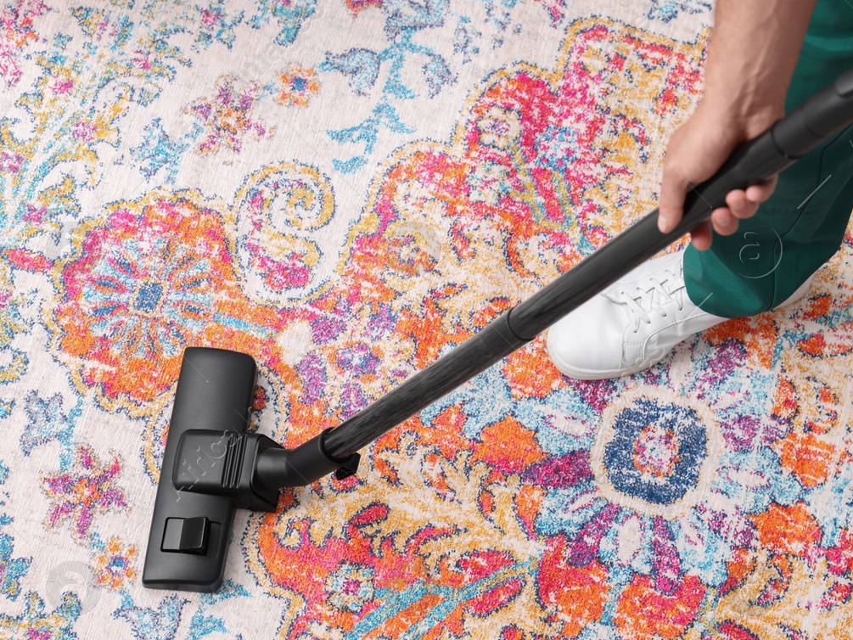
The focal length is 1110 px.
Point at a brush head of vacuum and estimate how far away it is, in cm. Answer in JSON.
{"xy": [217, 469], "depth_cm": 117.8}
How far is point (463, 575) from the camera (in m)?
1.254
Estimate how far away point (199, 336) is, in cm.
130.7
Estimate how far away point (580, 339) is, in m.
1.283
